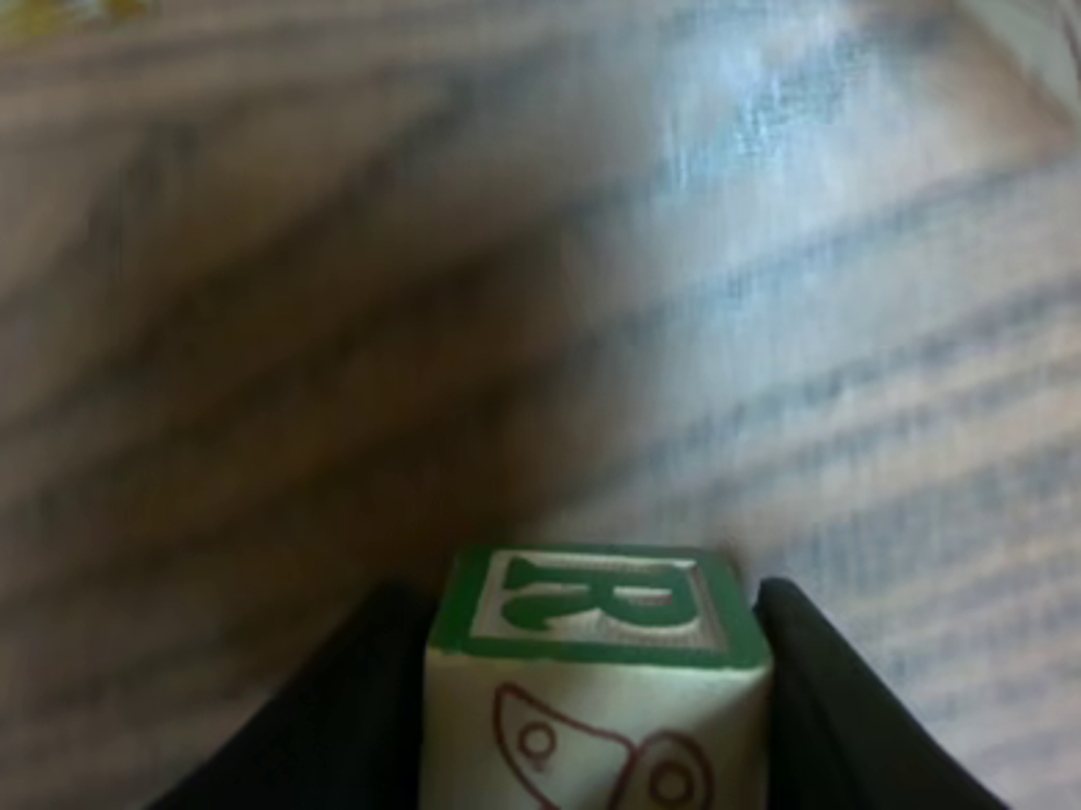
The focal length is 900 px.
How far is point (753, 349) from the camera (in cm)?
10.3
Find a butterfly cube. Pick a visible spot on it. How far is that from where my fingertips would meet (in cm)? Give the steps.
Where the fingertips would meet: at (555, 632), depth ≈ 9.5 cm
Butterfly cube: at (595, 648), depth ≈ 7.7 cm
Ahead = object depth - fingertip depth = 7.7 - 9.5 = -1.8 cm
Right of the fingertips ≈ 0.4 cm
Down from the fingertips ≈ -0.5 cm
Straight-line distance = √(ahead² + right² + down²) = √((-1.8)² + 0.4² + (-0.5)²) = 1.9 cm
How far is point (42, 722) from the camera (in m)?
0.103
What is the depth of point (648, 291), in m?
0.102
